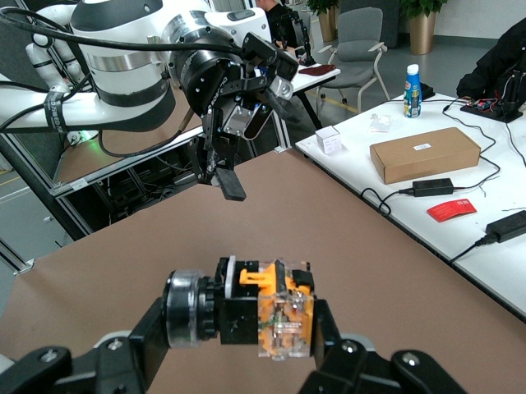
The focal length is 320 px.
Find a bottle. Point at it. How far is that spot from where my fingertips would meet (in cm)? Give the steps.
Where the fingertips would meet: pixel (244, 313), depth ~ 16.4 cm
Bottle: pixel (412, 91), depth ~ 127.6 cm
Forward = object depth - fingertip depth = 127.6 - 16.4 = 111.2 cm
Right of the fingertips ~ 60.6 cm
Down from the fingertips ~ -49.2 cm
Straight-line distance = sqrt(forward**2 + right**2 + down**2) = sqrt(111.2**2 + 60.6**2 + (-49.2)**2) = 135.9 cm
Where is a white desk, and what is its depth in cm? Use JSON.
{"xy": [460, 190], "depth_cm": 93.3}
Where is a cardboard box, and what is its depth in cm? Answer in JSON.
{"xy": [425, 153], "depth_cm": 100.5}
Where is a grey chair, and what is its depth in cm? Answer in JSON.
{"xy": [362, 45], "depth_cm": 283.9}
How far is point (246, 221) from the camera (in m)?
1.082
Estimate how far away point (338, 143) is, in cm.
126.5
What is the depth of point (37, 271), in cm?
116.8
